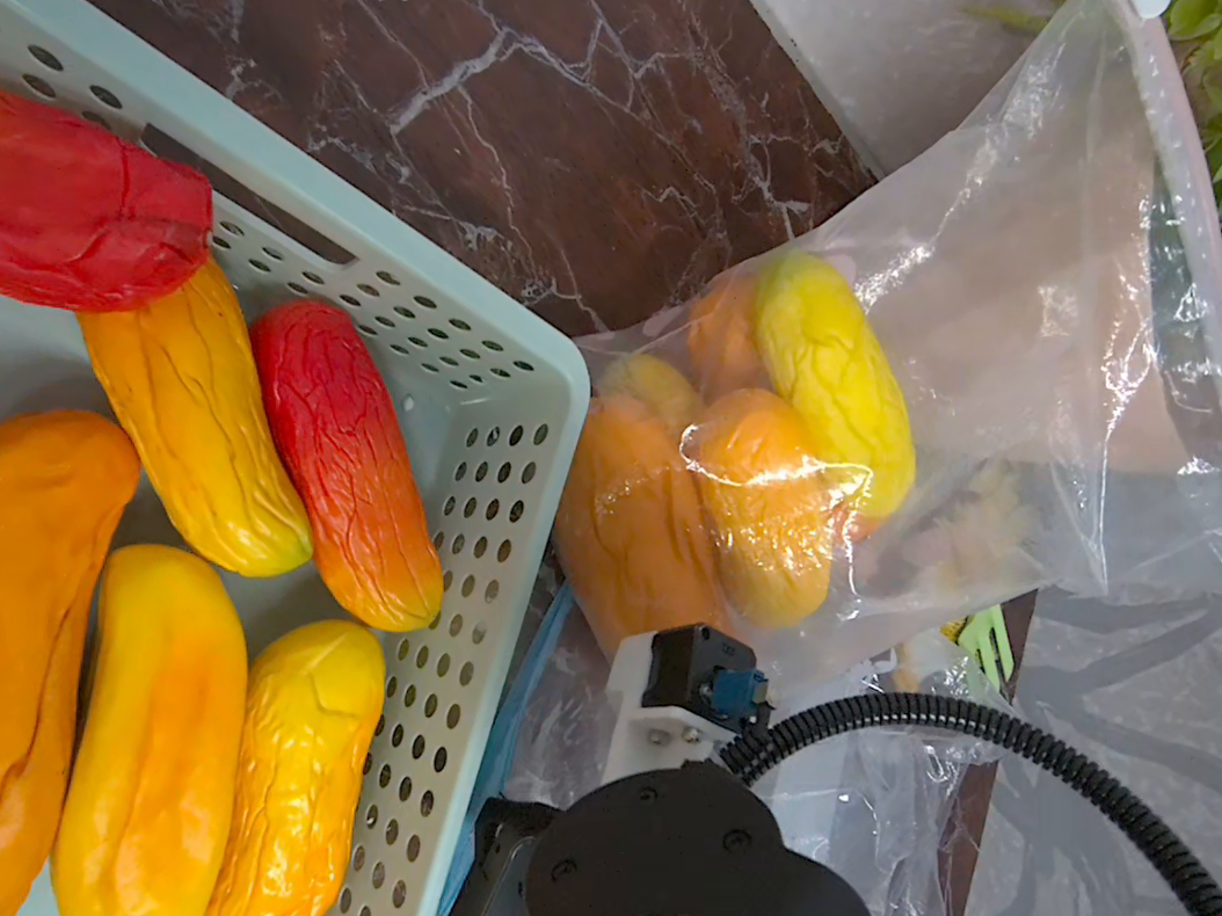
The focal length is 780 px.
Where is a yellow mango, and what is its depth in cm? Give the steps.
Pixel: (823, 353)
Endpoints: (776, 261), (896, 508)
Span in pixels = √((896 - 776)² + (508 - 261)²) = 275 px
Actual span ≈ 11.3 cm
Depth = focal length · actual span / span in pixels = 780 · 11.3 / 275 = 32.1 cm
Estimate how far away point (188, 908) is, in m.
0.25
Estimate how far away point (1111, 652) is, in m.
0.72
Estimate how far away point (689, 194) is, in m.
0.43
